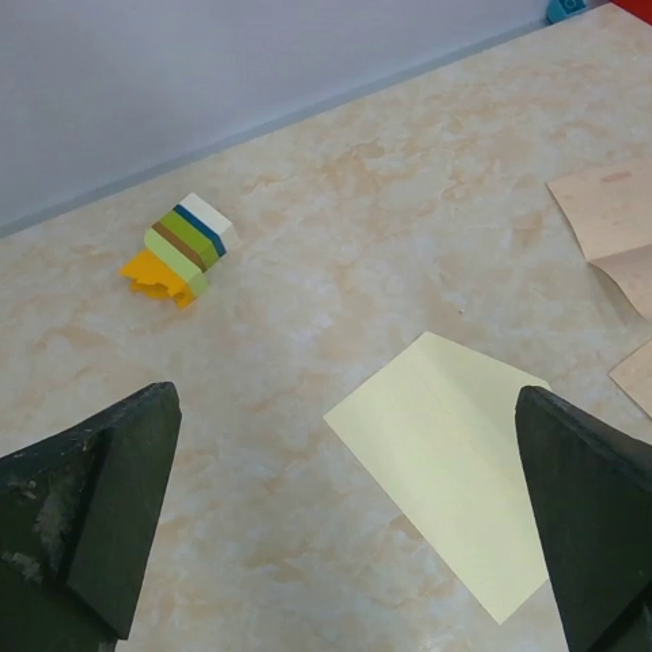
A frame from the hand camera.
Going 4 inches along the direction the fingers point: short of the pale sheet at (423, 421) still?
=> yes
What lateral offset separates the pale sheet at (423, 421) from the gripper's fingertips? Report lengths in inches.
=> right by 2.8 inches
